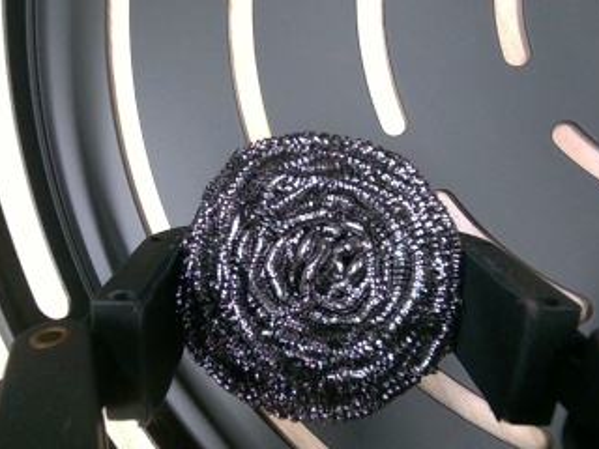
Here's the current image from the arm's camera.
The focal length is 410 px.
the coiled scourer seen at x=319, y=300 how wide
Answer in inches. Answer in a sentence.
The physical width of the coiled scourer seen at x=319, y=300 comes out to 2.2 inches.

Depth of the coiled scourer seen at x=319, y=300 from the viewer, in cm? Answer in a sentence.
From the lens, the coiled scourer seen at x=319, y=300 is about 7.9 centimetres away.

